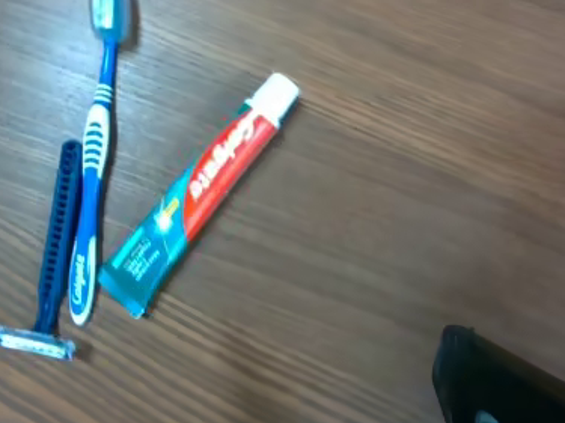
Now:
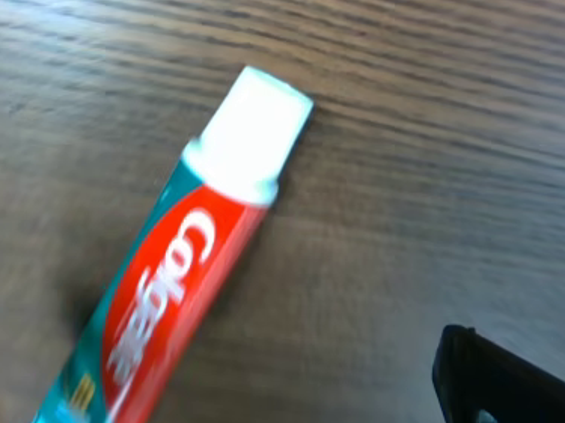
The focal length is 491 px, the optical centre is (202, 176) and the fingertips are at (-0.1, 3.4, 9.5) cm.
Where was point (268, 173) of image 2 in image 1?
[278, 115]
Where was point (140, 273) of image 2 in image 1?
[217, 145]
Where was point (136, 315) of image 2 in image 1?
[211, 164]
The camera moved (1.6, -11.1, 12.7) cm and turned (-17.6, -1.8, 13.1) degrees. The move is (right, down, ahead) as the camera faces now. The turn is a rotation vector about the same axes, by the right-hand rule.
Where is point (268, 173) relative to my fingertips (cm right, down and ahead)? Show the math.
Match in image 1: (278, 115)
Lens distortion: small
Without the rotation = (278, 115) rotated by (17.6, 1.8, -13.1) degrees = (266, -69)
Shift in y = -69 - 173 = -242 px
Pixels from centre = -69 - 176 = -245 px
Depth = (focal length * move down - pixels from centre * move ahead) / shift = (491 * (-11.1) - (-245) * 12.7) / (-242) = (-5450.1 - (-3111.5)) / (-242) = -2338.6 / (-242) = 9.7 cm
Right of the camera = (x - centre x) * depth / focal length = (268 - 202) * 9.7 / 491 = 1.3 cm
Down from the camera = (y - centre y) * depth / focal length = (173 - 176) * 9.7 / 491 = -0.1 cm
From the fingertips = (right, down, depth) - fingertips = (1.3, -0.1, 9.7) - (-0.1, 3.4, 9.5) = (1.4, -3.5, 0.2) cm
Between the fingers? no
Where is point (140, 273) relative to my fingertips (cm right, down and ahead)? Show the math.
Match in image 1: (217, 145)
Lens distortion: small
Without the rotation = (217, 145) rotated by (17.6, 1.8, -13.1) degrees = (208, -18)
Shift in y = -18 - 273 = -291 px
Pixels from centre = -18 - 176 = -194 px
Depth = (focal length * move down - pixels from centre * move ahead) / shift = (491 * (-11.1) - (-194) * 12.7) / (-291) = (-5450.1 - (-2463.8)) / (-291) = -2986.3 / (-291) = 10.3 cm
Right of the camera = (x - centre x) * depth / focal length = (140 - 202) * 10.3 / 491 = -1.3 cm
Down from the camera = (y - centre y) * depth / focal length = (273 - 176) * 10.3 / 491 = 2.0 cm
From the fingertips = (right, down, depth) - fingertips = (-1.3, 2.0, 10.3) - (-0.1, 3.4, 9.5) = (-1.2, -1.4, 0.8) cm
Between the fingers? maybe
